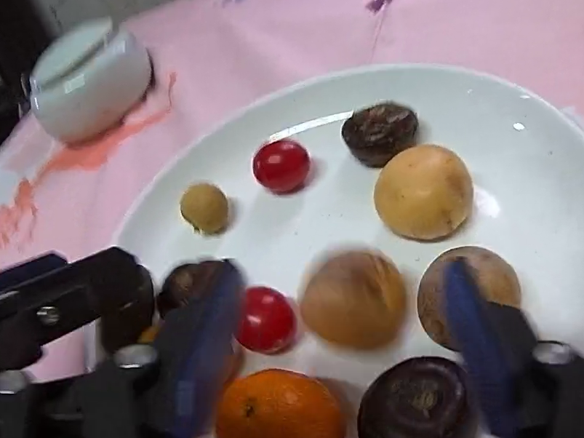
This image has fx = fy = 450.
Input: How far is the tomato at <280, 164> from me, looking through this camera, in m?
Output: Somewhere near 0.243 m.
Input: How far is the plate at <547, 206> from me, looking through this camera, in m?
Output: Somewhere near 0.189 m.
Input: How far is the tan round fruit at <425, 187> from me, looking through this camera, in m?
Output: Somewhere near 0.191 m.
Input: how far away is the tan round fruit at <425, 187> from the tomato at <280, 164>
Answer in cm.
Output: 8.8 cm or so.
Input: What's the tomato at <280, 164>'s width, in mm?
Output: That'd be about 32 mm.
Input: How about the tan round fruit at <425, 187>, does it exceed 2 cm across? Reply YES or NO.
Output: YES
